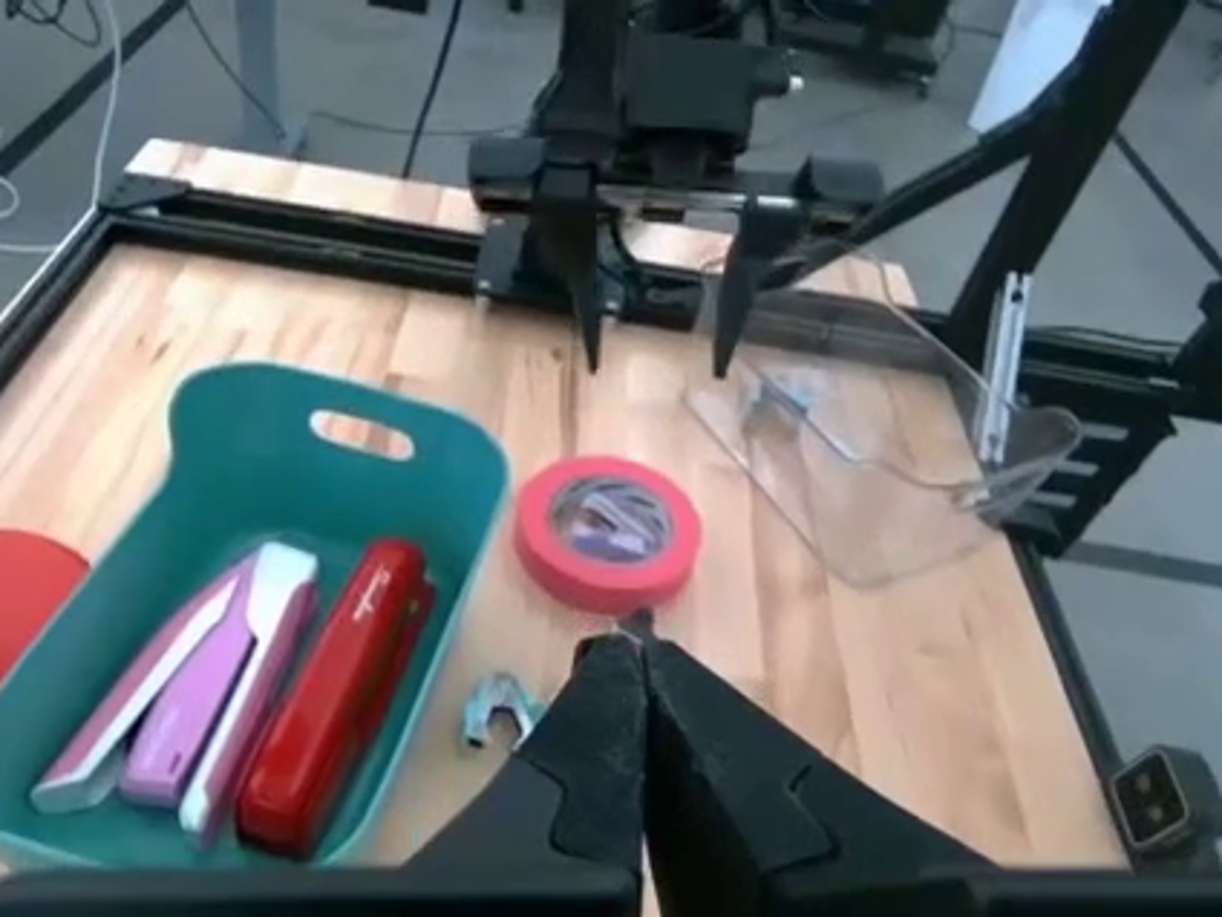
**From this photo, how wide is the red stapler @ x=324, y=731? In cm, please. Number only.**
4.8

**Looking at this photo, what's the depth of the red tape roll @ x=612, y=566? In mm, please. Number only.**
576

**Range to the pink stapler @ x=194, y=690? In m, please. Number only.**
0.457

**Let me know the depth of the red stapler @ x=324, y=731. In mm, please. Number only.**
437

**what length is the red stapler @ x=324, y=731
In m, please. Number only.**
0.166

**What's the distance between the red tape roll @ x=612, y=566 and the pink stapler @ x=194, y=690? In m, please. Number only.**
0.249

